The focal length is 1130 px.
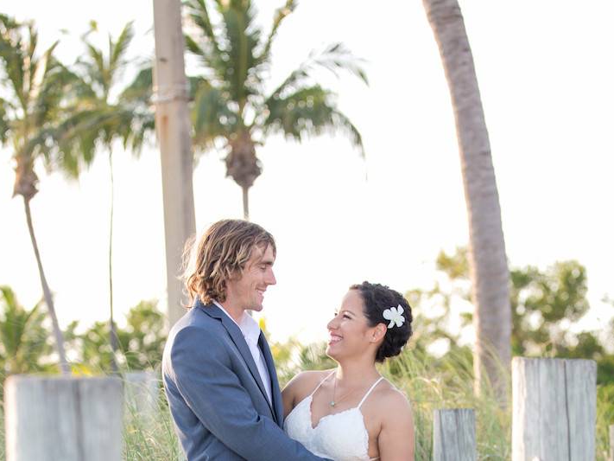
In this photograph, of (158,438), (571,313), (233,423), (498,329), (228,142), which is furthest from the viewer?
(571,313)

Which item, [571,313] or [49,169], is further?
[571,313]

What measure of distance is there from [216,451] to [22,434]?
1.55 metres

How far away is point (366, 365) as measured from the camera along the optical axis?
4.61 metres

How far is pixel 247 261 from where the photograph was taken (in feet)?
13.4

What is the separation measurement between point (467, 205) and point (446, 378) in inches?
68.4

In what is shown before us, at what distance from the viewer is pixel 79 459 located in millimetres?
2537

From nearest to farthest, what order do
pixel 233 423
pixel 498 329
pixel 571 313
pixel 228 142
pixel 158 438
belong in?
pixel 233 423, pixel 158 438, pixel 498 329, pixel 228 142, pixel 571 313

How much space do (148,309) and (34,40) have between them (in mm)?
9582

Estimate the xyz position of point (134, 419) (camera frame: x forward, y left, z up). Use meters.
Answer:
(5.65, 0.86, -0.94)

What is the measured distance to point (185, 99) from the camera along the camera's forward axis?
25.8 ft

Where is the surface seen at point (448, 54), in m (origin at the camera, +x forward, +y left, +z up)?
(9.45, -1.18, 1.46)

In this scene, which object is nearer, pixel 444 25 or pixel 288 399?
pixel 288 399

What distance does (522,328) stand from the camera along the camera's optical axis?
115 ft

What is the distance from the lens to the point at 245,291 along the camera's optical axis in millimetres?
4159

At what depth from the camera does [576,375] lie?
446 cm

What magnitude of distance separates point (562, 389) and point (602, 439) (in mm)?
2935

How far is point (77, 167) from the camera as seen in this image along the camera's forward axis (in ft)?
86.1

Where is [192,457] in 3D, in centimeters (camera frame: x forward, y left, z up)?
(410, 41, -82)

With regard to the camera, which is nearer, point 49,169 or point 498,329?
point 498,329

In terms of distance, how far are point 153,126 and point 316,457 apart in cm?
2175

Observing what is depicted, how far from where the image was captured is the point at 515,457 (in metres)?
4.58

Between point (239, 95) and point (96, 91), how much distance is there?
469 centimetres
